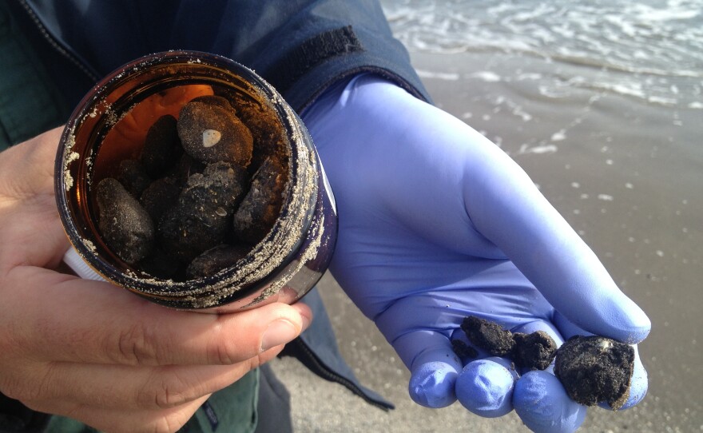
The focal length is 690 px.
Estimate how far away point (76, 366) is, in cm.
24.7
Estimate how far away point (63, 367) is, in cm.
24.8
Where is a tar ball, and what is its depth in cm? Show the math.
Pixel: (123, 222)
Edge pixels: (103, 179), (140, 259)
Apparent size = √((140 − 103)² + (259 − 179)²) = 88 px
Real size ≈ 2.8 cm
Depth = focal length × real size / apparent size = 690 × 2.8 / 88 = 22.0 cm
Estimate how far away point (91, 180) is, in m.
0.224
